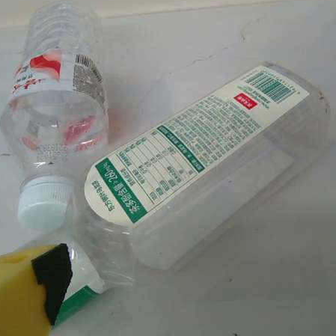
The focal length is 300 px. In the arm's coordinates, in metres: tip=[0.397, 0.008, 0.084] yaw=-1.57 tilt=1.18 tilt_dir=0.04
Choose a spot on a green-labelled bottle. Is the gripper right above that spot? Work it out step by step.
Green-labelled bottle: pixel (210, 164)
Where the gripper would land: (224, 315)
Error right in the picture ~ -0.002 m
Error up in the picture ~ 0.048 m
Picture right, in the arm's axes = (cos(yaw), sin(yaw)) = (cos(-1.57), sin(-1.57)) = (0.001, -1.000)
Picture up, in the arm's axes = (-sin(yaw), cos(yaw)) = (1.000, 0.001)
Move = error right * picture right + error up * picture up = -0.002 * (0.001, -1.000) + 0.048 * (1.000, 0.001) = (0.048, 0.002) m
Target = tip + move = (0.397, 0.008) + (0.048, 0.002) = (0.445, 0.010) m
Length of the move = sqrt(0.048**2 + 0.002**2) = 0.048 m
Lined up (within 0.02 m)? 0.048 >= 0.02, so no
